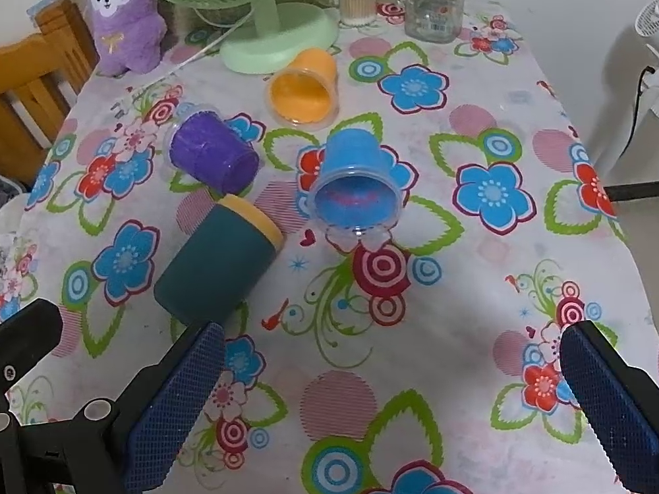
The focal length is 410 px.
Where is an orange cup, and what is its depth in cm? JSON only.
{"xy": [300, 91], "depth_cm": 45.4}
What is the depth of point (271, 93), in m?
0.41
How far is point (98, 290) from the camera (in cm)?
32.8
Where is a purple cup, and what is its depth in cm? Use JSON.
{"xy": [209, 151], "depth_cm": 35.2}
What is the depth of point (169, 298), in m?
0.28
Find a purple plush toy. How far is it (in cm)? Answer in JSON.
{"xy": [128, 29], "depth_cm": 47.0}
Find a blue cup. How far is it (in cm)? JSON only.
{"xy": [355, 193], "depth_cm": 38.4}
